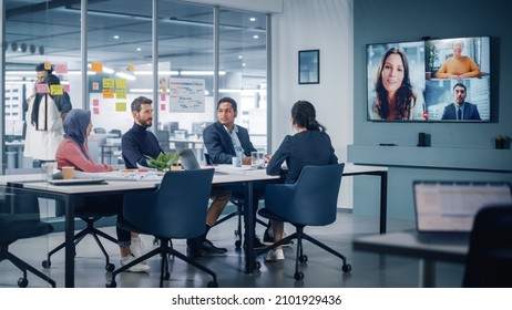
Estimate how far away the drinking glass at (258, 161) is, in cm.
596.9
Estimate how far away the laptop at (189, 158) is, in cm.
504.7
